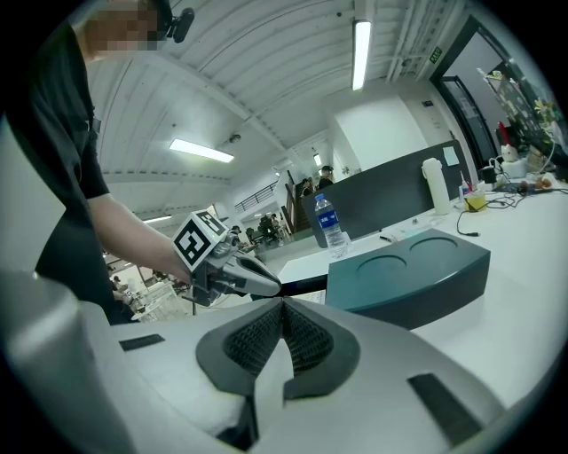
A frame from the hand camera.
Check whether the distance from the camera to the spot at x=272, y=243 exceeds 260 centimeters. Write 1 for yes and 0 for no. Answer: 1
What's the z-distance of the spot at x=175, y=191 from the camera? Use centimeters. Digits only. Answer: 282.4
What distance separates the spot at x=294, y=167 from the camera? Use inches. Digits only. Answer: 161.9
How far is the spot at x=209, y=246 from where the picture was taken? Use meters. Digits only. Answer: 0.173
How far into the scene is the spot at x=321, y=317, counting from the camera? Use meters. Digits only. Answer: 0.069
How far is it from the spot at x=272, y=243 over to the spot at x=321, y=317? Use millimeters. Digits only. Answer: 3930
